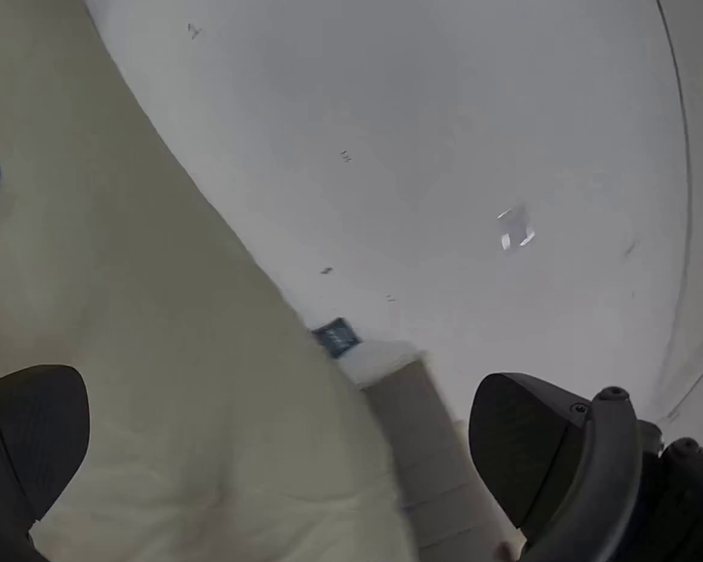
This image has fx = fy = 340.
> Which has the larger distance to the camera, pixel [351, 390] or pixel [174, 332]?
pixel [351, 390]
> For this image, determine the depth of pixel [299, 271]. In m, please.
approximately 1.26 m
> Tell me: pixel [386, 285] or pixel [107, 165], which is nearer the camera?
pixel [107, 165]
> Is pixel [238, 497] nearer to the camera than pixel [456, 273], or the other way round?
pixel [238, 497]
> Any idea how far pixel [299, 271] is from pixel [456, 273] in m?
approximately 0.66 m
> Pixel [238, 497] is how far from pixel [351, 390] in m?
approximately 0.93 m
